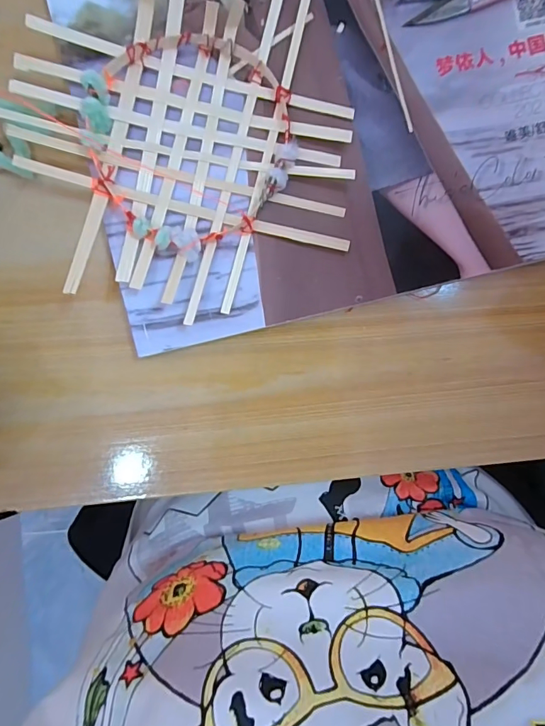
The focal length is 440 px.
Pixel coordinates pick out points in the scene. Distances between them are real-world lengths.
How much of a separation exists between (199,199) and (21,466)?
17.2cm

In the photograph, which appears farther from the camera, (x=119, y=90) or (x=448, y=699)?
(x=119, y=90)

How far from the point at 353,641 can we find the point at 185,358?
15.0 cm

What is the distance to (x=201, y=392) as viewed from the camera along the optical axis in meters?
0.241

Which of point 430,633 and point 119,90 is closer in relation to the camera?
point 430,633

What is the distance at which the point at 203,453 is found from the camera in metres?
0.246

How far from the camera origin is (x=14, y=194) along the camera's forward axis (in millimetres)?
231

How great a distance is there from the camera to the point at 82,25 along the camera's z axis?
0.220 m

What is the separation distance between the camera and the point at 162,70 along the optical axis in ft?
0.724

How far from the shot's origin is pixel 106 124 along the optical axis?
219 millimetres

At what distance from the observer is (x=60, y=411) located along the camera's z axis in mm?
240

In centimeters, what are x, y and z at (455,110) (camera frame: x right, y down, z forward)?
(10.0, -13.8, 22.8)

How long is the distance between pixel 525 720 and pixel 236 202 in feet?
0.791

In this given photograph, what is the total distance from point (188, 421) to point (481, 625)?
162 millimetres

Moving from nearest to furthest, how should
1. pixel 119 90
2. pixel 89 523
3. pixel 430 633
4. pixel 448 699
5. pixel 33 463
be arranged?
pixel 448 699
pixel 430 633
pixel 119 90
pixel 33 463
pixel 89 523

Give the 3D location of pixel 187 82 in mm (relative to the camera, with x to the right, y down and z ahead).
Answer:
(-44, -147, 223)

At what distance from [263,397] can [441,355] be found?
10.3 cm

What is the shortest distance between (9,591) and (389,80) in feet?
2.387

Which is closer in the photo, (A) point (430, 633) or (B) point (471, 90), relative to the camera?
(A) point (430, 633)

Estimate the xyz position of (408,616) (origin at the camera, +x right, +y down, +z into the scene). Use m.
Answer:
(0.055, 0.102, 0.178)

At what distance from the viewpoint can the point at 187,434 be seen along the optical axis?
244 mm

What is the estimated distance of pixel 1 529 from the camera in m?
0.615

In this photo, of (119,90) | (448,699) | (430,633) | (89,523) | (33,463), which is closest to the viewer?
(448,699)
